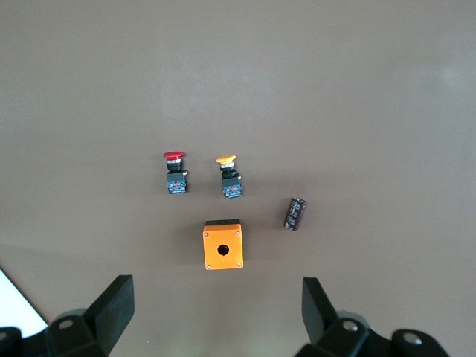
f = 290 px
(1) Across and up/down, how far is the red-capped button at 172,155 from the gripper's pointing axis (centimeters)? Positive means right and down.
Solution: [-11.1, -6.0]
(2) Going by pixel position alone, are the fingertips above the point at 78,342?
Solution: yes
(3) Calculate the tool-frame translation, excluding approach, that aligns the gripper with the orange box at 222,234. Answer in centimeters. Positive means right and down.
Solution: [-1.9, 8.5]
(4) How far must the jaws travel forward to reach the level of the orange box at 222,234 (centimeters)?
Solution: 36.4
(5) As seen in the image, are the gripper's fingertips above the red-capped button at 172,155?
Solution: no
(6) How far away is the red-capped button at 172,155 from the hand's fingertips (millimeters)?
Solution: 407
